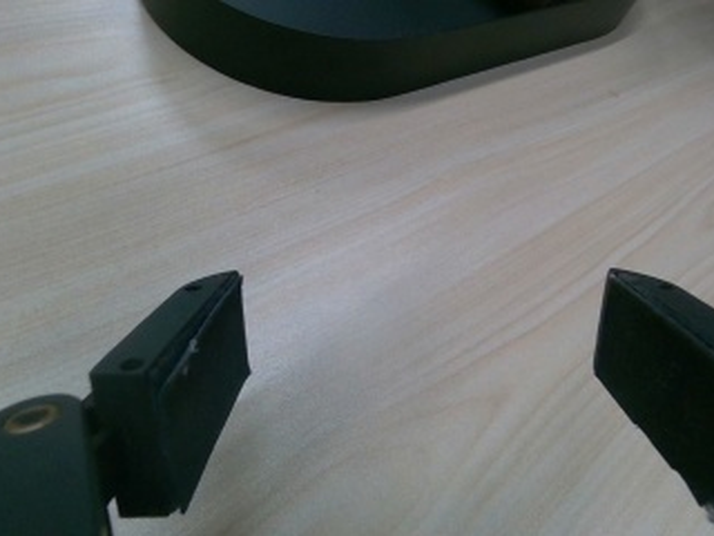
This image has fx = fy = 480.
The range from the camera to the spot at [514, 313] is 160 millimeters.
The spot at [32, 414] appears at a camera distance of 64 millimeters.
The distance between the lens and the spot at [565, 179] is 199 millimeters.
